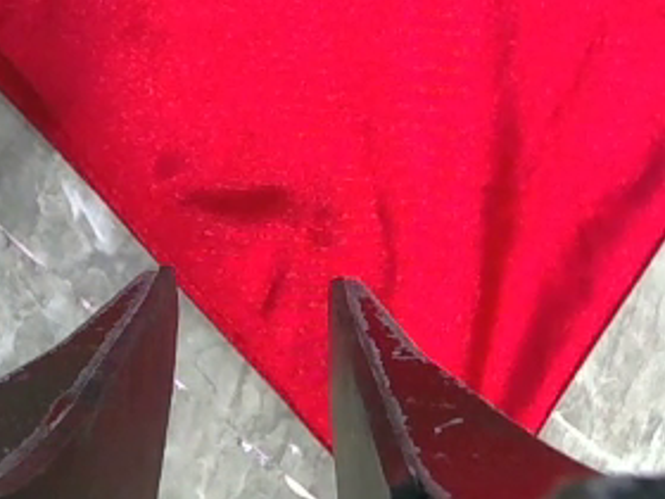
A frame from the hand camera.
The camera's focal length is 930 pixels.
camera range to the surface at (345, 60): 28 centimeters
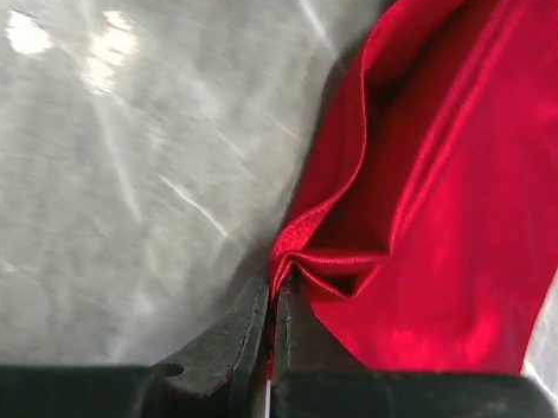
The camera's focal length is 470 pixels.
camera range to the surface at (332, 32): 17 centimeters
